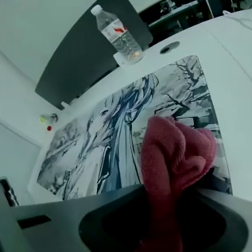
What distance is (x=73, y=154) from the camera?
340 millimetres

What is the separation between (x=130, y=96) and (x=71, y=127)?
323 millimetres

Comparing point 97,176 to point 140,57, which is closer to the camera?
point 97,176

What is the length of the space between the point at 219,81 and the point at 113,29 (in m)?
0.350

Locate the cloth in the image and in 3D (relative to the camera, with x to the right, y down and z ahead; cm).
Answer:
(170, 156), at (3.3, 2.4, 8.8)

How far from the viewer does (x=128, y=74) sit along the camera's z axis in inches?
15.07

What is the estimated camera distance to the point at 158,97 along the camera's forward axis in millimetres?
203

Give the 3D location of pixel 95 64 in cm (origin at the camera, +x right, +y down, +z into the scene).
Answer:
(-14.7, -26.9, 52.7)

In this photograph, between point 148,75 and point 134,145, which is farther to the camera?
point 148,75

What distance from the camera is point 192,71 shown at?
0.175 m

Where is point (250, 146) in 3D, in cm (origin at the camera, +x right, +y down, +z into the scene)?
(10.8, 2.1, 6.9)

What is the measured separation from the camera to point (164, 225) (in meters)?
0.081

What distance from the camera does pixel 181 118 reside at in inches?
5.71

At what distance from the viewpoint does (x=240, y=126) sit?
0.274 feet

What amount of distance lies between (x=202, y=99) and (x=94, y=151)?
226 mm

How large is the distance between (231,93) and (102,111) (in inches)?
12.10

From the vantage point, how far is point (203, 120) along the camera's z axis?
0.389ft

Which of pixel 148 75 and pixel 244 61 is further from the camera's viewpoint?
pixel 148 75
